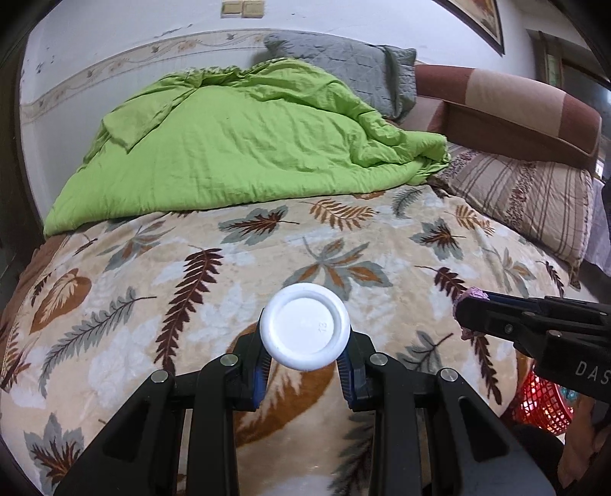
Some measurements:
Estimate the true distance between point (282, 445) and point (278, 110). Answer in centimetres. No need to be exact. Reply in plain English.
The segment joining point (282, 445) and point (278, 110) has a length of 76 centimetres.
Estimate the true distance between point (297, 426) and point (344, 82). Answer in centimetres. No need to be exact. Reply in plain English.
The segment joining point (297, 426) and point (344, 82) has a length of 100 centimetres.
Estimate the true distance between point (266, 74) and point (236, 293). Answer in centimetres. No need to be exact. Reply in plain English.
The segment joining point (266, 74) and point (236, 293) has a length of 77 centimetres.
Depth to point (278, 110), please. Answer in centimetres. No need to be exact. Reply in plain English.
Point (278, 110) sits 62 centimetres from the camera.
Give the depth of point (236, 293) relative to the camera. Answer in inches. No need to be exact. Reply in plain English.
Point (236, 293) is at a depth of 12 inches.
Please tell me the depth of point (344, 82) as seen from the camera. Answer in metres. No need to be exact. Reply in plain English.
The camera sees point (344, 82) at a depth of 0.72 metres.
